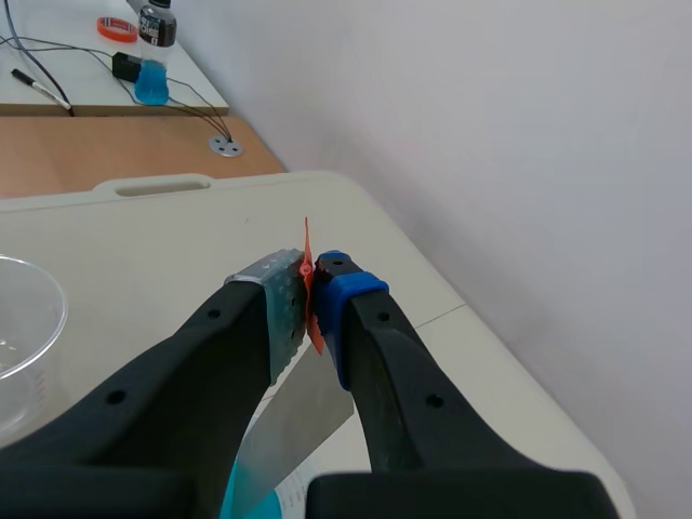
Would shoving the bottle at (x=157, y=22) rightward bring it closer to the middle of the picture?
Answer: yes
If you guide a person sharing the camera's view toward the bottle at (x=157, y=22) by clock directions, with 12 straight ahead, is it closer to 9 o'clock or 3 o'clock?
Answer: 9 o'clock
